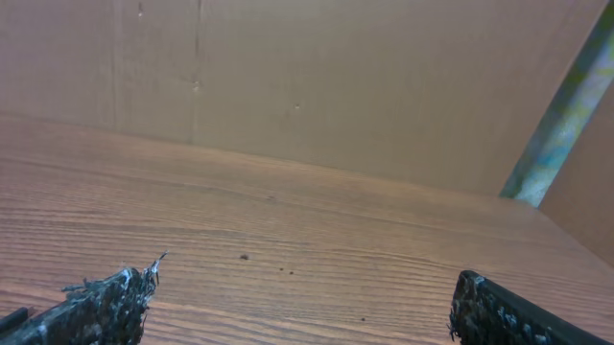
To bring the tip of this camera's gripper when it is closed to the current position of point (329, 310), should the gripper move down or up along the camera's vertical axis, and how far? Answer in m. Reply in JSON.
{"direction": "down", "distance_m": 0.108}

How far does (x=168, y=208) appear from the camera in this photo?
42.0 centimetres

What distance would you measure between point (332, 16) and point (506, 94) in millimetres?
363

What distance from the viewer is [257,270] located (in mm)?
348

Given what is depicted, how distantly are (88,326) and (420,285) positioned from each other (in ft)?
1.228

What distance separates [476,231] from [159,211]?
0.497 meters

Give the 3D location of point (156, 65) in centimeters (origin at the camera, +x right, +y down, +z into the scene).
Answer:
(-26.8, -19.1, 56.3)

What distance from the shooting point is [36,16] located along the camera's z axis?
0.527 m

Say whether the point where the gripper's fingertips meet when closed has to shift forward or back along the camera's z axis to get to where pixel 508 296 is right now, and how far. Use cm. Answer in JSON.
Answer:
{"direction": "back", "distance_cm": 2.1}

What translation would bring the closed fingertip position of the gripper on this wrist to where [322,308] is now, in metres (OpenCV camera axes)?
(0.019, 0.106, 0.223)

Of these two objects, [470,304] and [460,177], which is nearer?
[470,304]

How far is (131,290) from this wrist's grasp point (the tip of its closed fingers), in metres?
0.048

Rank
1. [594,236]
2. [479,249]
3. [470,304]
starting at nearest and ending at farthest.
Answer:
[470,304] < [479,249] < [594,236]

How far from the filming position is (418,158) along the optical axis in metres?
0.645

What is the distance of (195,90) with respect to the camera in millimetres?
581

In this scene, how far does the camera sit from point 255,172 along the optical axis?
22.11 inches

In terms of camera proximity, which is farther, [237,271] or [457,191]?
[457,191]

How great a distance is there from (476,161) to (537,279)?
27.9 centimetres

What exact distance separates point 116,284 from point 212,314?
236 mm

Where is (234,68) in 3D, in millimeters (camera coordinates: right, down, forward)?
(-127, -187, 567)

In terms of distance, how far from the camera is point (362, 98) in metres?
0.592

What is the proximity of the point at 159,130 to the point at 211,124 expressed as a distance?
10.5 cm

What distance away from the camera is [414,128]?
619mm

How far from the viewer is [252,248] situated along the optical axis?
14.95 inches

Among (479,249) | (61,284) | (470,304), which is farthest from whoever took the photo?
(479,249)

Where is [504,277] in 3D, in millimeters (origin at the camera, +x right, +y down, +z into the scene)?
(272, 146, 421)

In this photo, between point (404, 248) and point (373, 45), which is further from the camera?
point (373, 45)
